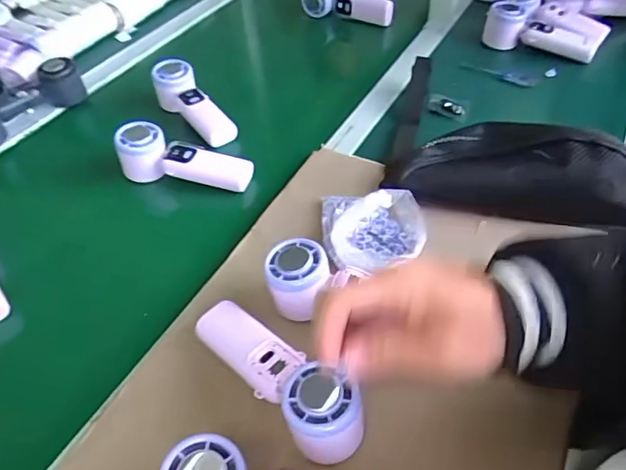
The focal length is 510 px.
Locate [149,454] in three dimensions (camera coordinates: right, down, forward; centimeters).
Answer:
(-12.4, 16.7, 38.6)

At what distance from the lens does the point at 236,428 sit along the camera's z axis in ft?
1.275

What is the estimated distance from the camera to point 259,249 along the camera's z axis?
51.7cm

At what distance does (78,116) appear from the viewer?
76.2cm

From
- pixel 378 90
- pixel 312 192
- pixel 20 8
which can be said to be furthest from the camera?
pixel 20 8

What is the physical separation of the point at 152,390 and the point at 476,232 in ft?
1.180

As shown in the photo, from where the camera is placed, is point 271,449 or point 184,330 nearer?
point 271,449

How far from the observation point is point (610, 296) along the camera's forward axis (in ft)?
1.050

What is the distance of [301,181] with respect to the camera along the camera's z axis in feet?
2.000

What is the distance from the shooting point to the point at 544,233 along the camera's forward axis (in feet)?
1.766

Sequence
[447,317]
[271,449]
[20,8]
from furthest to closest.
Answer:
[20,8] → [271,449] → [447,317]

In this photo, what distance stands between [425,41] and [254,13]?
16.47 inches

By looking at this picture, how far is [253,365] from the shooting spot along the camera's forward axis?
15.80 inches

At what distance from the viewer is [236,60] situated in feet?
3.925

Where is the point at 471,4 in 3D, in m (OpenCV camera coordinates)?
(0.294, -0.429, 0.943)

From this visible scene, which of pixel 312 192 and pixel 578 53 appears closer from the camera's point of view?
pixel 312 192

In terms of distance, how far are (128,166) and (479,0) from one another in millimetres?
711

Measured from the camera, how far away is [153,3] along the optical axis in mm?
1003

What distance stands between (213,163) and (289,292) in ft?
0.813

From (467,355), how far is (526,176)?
0.306 meters

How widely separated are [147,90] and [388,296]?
65.5cm

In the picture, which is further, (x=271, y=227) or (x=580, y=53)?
(x=580, y=53)

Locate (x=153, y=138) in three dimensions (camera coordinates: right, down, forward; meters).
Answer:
(-0.191, -0.116, 0.609)
